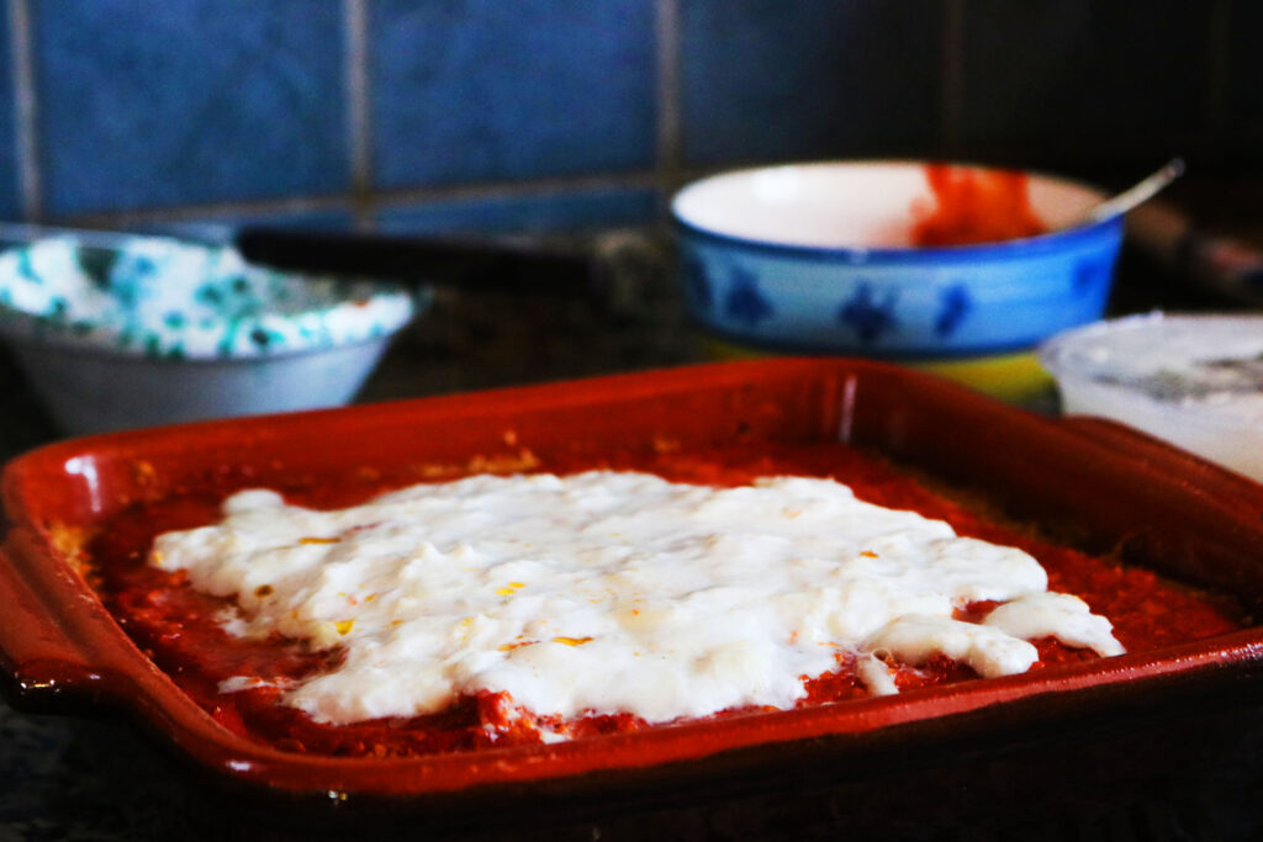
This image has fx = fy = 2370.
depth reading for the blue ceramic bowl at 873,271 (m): 0.782
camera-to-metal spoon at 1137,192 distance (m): 0.851
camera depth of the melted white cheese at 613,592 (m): 0.601
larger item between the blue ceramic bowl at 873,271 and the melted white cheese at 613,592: melted white cheese
